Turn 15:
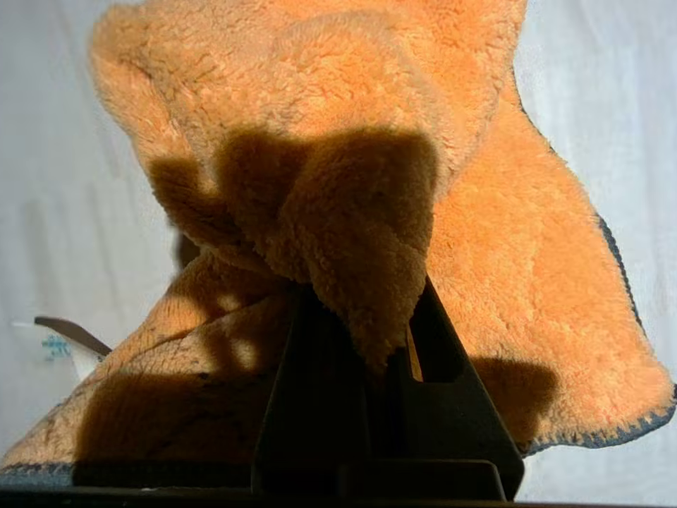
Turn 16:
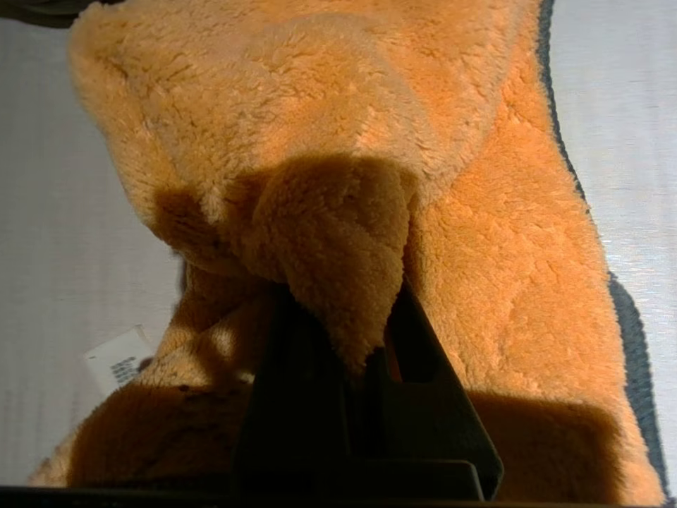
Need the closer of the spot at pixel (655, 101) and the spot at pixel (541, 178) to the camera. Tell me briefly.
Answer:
That would be the spot at pixel (541, 178).
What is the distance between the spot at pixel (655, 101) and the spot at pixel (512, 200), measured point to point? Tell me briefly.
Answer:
~9.8 centimeters
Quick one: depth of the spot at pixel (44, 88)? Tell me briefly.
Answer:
Approximately 13.9 centimeters.
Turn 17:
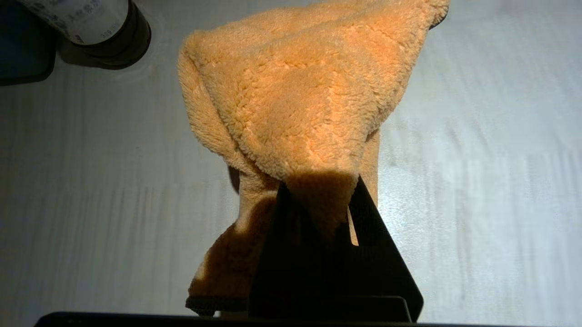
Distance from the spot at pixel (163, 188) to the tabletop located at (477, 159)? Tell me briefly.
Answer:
The distance is about 26.7 centimeters.
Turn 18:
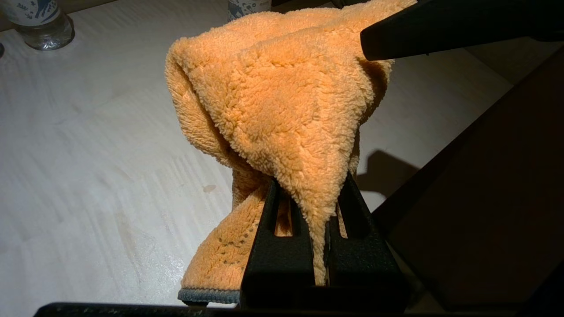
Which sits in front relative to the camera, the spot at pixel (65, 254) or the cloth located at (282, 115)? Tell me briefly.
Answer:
The cloth located at (282, 115), I think.
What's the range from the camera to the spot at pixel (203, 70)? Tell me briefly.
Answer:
I'd say 10.6 centimeters.
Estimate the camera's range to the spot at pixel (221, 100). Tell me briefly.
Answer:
About 10.4 centimeters from the camera.
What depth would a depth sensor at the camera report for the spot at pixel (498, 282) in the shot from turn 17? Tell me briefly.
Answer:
Its depth is about 22.5 centimeters.
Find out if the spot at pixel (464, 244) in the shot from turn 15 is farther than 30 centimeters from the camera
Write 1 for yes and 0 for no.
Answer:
0
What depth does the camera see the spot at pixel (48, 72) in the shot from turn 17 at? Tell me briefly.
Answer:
Somewhere near 29.1 centimeters.
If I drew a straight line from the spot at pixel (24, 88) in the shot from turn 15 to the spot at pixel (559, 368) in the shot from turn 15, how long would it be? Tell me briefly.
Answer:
I'd say 17.2 centimeters.
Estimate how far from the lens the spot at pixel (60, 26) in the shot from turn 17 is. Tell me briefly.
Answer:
Close to 22.6 centimeters.
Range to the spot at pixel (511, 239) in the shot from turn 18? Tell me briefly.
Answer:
Roughly 67.4 centimeters from the viewpoint.
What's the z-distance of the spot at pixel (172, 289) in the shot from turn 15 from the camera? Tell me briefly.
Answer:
That's 13.0 centimeters.
